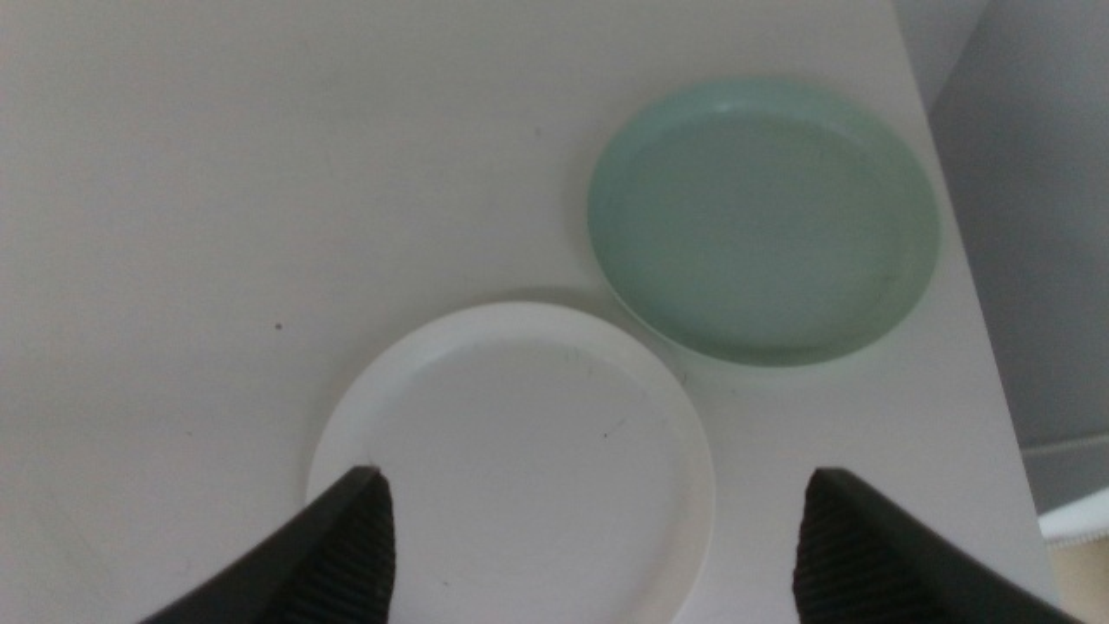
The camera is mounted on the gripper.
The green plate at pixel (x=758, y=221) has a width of one hundred eighty-five millimetres.
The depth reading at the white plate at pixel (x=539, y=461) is three hundred seventy-eight millimetres.
